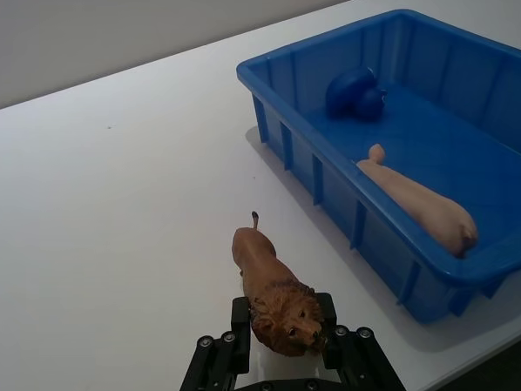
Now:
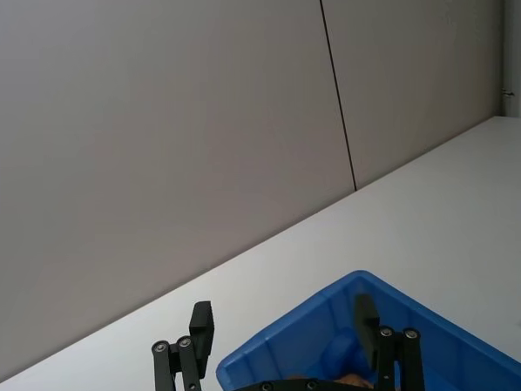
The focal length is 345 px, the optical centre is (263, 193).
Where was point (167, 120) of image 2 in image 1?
out of view
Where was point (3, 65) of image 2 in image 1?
out of view
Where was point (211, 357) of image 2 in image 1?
[222, 99]
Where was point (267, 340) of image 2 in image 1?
[293, 51]
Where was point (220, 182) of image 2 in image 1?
out of view
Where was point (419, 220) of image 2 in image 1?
[463, 10]
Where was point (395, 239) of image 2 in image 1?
hidden
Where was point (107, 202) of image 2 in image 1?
out of view
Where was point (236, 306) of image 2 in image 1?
hidden
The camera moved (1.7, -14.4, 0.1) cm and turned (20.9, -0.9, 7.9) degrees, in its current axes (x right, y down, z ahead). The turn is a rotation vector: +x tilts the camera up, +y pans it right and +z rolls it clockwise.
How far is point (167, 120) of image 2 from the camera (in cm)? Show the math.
Same point in image 1: out of view, so can't triangulate
Depth by eye ~ 47.4 cm
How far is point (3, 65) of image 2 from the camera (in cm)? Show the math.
Same point in image 1: out of view, so can't triangulate
Depth by eye ~ 38.0 cm
